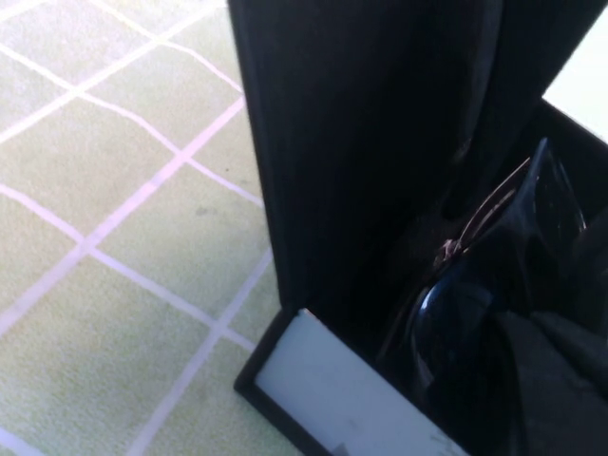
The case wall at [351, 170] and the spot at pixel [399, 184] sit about 2.5 cm from each other.
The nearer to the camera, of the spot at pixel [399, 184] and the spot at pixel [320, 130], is the spot at pixel [320, 130].
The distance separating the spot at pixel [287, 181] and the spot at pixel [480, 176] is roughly 7.9 cm.
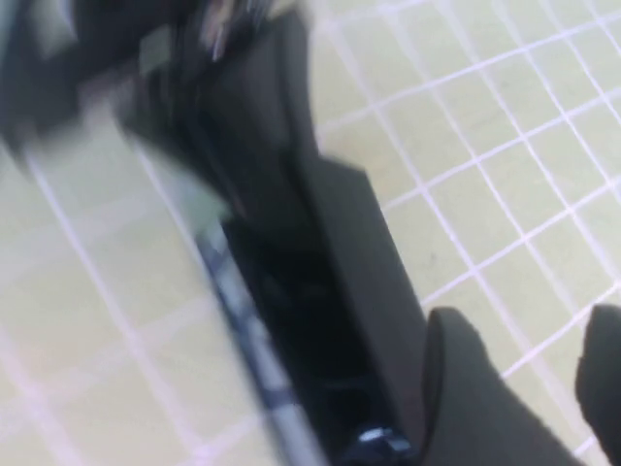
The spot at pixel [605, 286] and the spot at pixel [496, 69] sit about 14.5 cm from each other.
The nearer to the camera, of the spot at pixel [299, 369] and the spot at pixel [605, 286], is the spot at pixel [299, 369].
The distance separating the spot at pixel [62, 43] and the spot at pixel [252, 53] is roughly 5.5 cm.
